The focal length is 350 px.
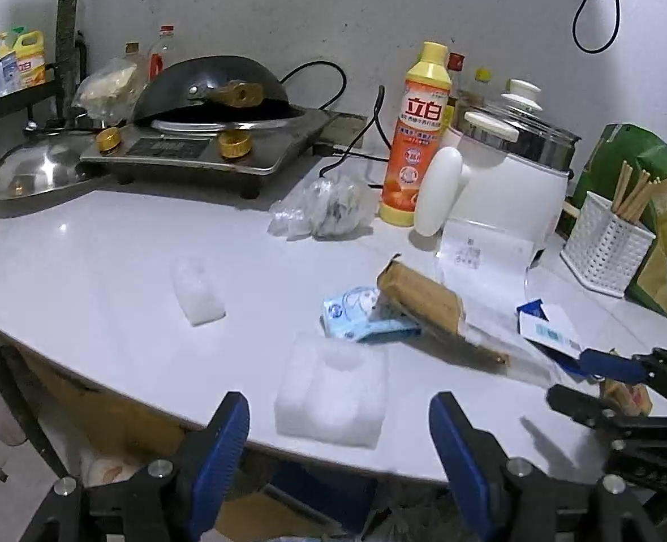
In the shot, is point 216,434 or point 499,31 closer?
point 216,434

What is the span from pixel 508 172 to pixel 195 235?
0.35 m

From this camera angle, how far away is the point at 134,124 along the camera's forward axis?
1.645 feet

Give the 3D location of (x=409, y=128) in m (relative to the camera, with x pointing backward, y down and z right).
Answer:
(-0.370, -0.166, 0.086)

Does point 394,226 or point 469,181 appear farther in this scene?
point 394,226

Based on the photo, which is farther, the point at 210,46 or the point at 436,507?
the point at 210,46

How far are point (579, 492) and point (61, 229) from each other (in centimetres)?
52.1

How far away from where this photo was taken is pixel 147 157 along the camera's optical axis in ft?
1.31

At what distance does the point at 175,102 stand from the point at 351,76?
39.1 cm

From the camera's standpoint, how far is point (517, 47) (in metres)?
0.56

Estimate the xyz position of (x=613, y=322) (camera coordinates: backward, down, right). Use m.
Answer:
(-0.343, 0.055, 0.366)

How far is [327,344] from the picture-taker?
216 millimetres

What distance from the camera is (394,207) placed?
0.43 m

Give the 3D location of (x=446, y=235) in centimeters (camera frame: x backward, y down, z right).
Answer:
(-38.3, -4.3, 12.8)

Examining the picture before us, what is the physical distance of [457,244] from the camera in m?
0.38

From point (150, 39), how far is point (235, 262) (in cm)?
75.5

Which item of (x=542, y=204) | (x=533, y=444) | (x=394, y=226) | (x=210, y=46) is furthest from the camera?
(x=210, y=46)

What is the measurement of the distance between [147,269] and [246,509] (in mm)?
416

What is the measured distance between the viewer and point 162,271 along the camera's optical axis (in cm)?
30.5

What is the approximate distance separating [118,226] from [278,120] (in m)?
0.27

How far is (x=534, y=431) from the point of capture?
20.6 cm

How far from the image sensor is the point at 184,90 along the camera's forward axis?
0.47 metres

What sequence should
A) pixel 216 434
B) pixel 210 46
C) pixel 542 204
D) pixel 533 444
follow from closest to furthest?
pixel 216 434 → pixel 533 444 → pixel 542 204 → pixel 210 46
